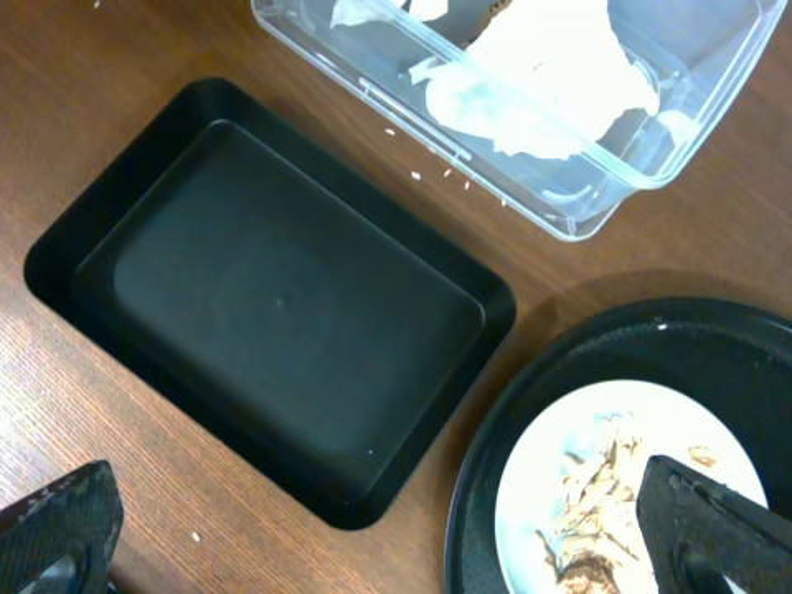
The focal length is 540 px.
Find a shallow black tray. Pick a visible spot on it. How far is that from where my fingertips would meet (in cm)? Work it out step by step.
Where the fingertips would meet: pixel (379, 487), depth ≈ 9.5 cm
Shallow black tray: pixel (307, 320), depth ≈ 37.4 cm
Forward = object depth - fingertip depth = 37.4 - 9.5 = 27.9 cm
Right of the fingertips ≈ -5.2 cm
Down from the fingertips ≈ -1.8 cm
Distance = sqrt(forward^2 + right^2 + down^2) = sqrt(27.9^2 + (-5.2)^2 + (-1.8)^2) = 28.4 cm
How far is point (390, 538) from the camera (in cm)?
34.9
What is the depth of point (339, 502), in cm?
34.9
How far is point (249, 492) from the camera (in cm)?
34.8
